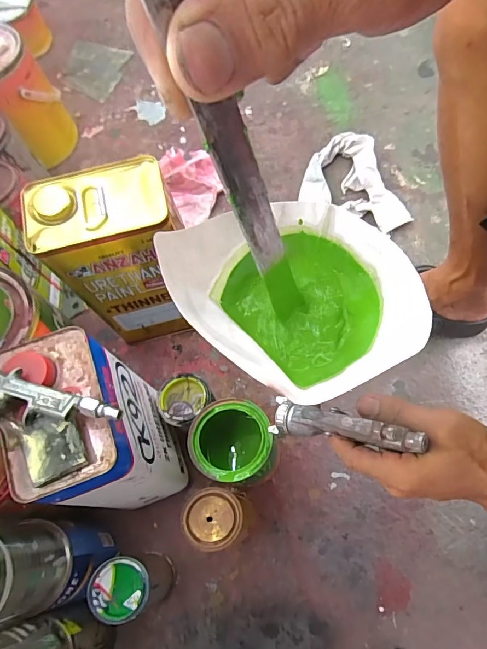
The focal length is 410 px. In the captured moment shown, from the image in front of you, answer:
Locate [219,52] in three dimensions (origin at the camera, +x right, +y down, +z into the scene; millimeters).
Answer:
(-4, -76, 140)

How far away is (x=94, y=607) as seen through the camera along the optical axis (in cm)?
47.6

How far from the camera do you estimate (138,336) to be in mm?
731

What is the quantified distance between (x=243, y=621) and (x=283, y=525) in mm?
142

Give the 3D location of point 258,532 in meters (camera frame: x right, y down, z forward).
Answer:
(0.024, 0.315, 0.560)

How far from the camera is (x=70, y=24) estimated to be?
1195mm

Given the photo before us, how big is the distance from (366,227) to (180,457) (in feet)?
1.560

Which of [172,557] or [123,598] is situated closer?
[123,598]

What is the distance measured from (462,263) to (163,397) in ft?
1.467

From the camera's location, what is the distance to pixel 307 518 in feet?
1.805

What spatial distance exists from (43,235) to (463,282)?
1.756 ft

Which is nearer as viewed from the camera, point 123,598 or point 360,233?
point 360,233

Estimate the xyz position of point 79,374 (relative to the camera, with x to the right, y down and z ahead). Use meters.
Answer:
(-0.165, 0.063, 0.458)

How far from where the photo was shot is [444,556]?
49.7cm

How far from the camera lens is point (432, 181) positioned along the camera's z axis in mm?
785

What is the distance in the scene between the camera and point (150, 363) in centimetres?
72.7

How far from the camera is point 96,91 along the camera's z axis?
1067 millimetres

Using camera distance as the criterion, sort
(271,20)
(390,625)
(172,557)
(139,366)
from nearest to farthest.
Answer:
(271,20)
(390,625)
(172,557)
(139,366)

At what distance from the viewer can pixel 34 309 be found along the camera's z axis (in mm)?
590

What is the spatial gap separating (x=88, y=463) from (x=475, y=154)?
0.470m

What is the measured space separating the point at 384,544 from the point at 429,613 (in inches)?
4.21

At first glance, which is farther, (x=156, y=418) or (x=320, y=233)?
(x=156, y=418)

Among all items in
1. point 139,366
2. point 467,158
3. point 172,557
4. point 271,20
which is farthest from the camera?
point 139,366
